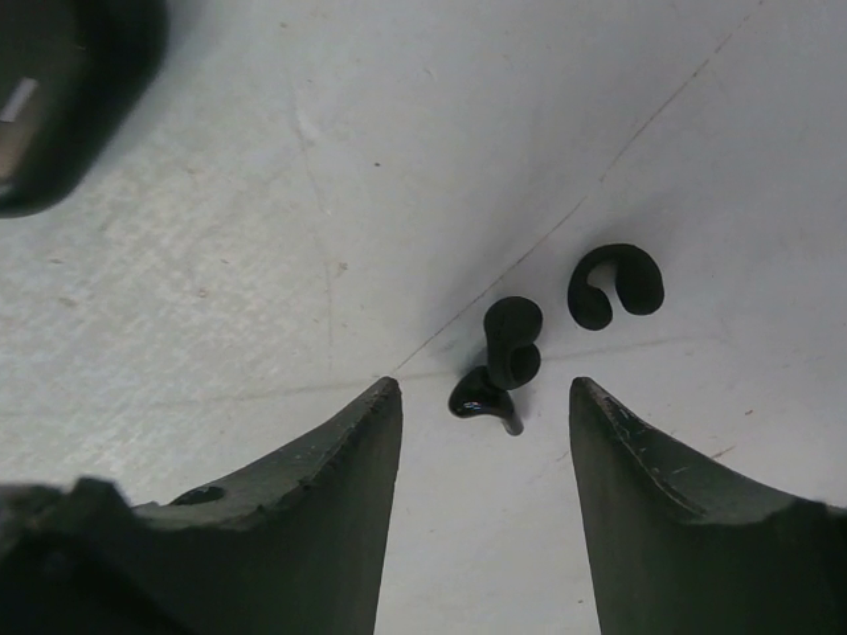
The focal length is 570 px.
Please tell me the depth of the black case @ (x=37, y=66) as seen from the camera. In metres, please. No need to be exact. Answer in JSON. Answer: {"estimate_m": 0.10}
Find the distance between the small black earbud @ (x=638, y=281) and the camera. In metres, please. No need to be exact. Answer in JSON. Answer: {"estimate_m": 0.16}
